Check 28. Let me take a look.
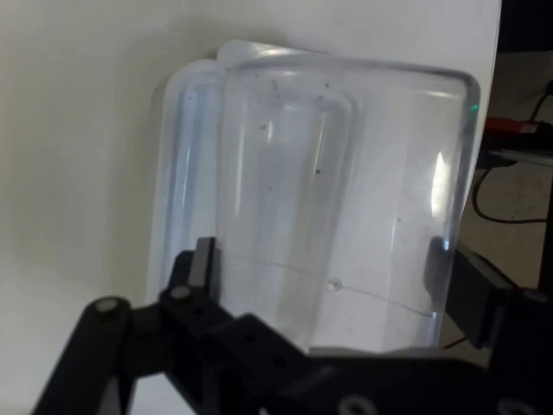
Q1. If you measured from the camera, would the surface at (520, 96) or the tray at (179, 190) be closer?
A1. The tray at (179, 190)

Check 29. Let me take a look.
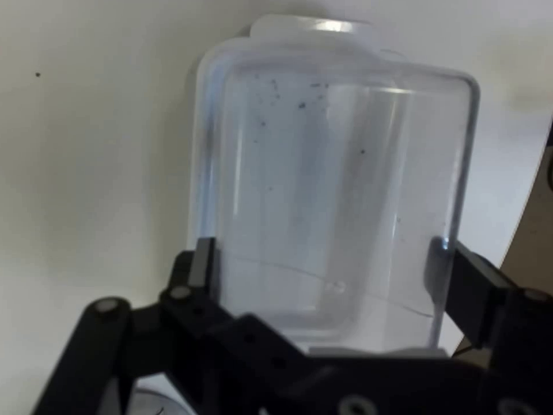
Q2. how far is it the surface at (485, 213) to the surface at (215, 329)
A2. 20.0 cm

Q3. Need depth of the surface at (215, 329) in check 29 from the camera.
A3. 9.6 cm

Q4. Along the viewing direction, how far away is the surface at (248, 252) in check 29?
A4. 21.4 cm

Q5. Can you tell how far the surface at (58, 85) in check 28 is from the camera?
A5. 19.1 cm

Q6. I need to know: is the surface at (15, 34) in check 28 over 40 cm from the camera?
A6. No

